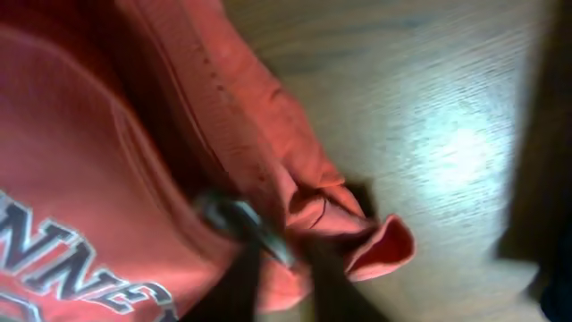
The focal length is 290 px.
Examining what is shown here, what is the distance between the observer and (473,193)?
0.599 ft

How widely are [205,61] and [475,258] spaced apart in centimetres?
22.6

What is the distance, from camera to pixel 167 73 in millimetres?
141

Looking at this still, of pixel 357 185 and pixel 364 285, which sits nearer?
pixel 357 185

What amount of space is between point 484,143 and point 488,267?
0.109 metres

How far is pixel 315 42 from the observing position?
14.0 centimetres

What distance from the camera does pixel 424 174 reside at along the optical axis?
176mm

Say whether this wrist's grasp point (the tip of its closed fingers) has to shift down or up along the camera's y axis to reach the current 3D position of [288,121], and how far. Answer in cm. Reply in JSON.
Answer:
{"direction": "up", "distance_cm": 5.5}

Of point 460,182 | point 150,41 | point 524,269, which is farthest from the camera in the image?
point 524,269

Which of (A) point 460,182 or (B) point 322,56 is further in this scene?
(A) point 460,182

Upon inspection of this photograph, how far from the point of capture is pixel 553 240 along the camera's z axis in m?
0.201

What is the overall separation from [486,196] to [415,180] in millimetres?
50

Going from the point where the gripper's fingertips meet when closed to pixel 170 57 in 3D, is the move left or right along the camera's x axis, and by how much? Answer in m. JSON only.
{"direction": "left", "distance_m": 0.054}

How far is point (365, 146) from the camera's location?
16.7cm

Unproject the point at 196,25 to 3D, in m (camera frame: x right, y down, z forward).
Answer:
(-0.040, -0.061, 0.132)

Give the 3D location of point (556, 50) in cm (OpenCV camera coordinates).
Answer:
(13.4, -5.4, 14.1)

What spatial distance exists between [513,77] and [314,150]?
109 millimetres

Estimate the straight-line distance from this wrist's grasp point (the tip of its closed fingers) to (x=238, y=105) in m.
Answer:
0.080

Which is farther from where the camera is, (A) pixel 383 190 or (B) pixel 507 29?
(A) pixel 383 190

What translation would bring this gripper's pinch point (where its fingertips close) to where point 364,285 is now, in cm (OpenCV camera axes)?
(6.3, 6.3, 13.0)

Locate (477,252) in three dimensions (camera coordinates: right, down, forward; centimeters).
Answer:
(14.0, 6.7, 20.8)

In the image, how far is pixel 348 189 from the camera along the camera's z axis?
0.181 metres

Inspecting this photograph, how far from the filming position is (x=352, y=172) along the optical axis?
175 millimetres

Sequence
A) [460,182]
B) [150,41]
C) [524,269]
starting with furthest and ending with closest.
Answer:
[524,269]
[460,182]
[150,41]

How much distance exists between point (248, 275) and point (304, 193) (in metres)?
0.087

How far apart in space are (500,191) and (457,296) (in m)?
0.102

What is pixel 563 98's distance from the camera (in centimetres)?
15.3
